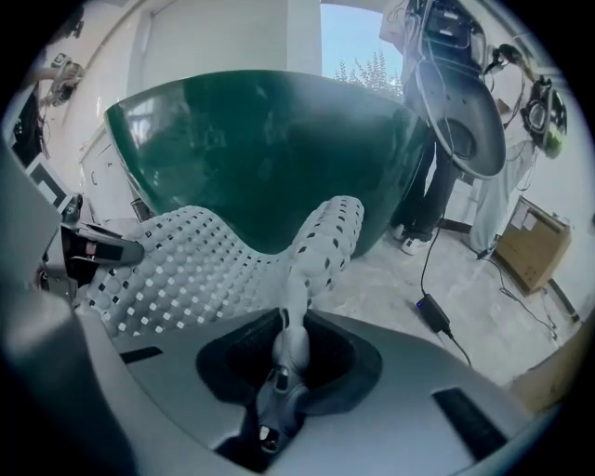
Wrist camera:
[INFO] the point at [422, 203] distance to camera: 494 millimetres
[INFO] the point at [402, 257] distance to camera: 549 millimetres
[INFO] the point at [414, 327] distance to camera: 283 millimetres
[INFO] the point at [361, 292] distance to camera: 404 millimetres
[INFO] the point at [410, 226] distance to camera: 568 millimetres
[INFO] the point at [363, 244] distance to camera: 475 millimetres
